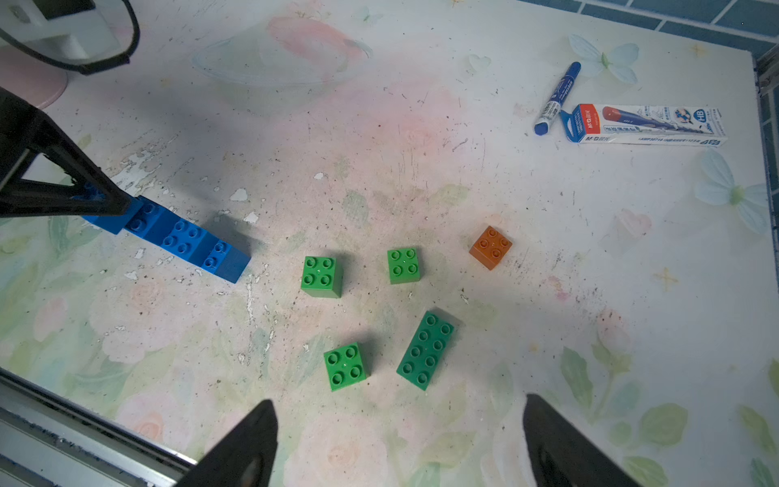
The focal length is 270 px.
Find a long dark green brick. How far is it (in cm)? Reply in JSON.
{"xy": [425, 349], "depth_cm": 26.3}
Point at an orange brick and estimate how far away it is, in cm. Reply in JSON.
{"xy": [491, 247], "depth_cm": 29.3}
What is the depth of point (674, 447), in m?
0.253
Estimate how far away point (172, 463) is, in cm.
25.6
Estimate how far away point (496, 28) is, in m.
0.429
